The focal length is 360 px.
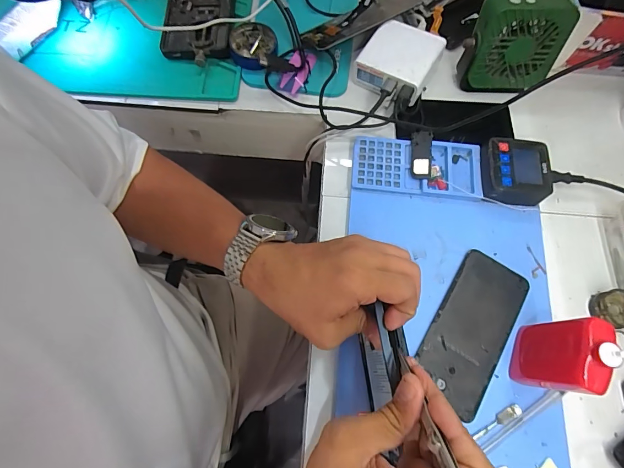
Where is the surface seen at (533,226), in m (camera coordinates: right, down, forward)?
(0.255, -0.009, 0.406)

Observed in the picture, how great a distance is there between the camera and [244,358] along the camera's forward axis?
53.3 centimetres

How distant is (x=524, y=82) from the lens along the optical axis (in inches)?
17.40

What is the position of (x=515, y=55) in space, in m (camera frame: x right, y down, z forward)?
(0.239, -0.209, 0.412)

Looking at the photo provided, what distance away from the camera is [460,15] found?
0.51m

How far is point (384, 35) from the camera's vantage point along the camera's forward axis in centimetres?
44.8

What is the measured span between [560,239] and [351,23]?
36.6 cm

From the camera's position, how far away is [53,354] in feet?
0.71

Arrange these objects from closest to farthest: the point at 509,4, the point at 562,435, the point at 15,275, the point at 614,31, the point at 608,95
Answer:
the point at 15,275
the point at 562,435
the point at 509,4
the point at 614,31
the point at 608,95

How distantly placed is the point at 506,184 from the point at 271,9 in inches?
13.99

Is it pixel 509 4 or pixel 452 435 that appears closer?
pixel 452 435

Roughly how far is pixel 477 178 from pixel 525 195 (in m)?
0.05

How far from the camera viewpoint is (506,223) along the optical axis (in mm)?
402

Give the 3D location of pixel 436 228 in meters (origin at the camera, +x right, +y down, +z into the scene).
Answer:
(0.141, -0.006, 0.403)

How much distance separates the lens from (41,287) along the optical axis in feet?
0.70

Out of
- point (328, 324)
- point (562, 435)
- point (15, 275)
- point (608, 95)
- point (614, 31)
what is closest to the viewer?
point (15, 275)

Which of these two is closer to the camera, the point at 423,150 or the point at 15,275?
the point at 15,275

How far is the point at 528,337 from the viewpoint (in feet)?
1.13

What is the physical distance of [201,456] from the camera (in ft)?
1.27

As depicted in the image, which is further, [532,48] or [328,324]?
[532,48]

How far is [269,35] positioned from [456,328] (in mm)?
424

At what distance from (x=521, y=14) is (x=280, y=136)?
0.31m

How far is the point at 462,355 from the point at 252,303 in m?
0.30
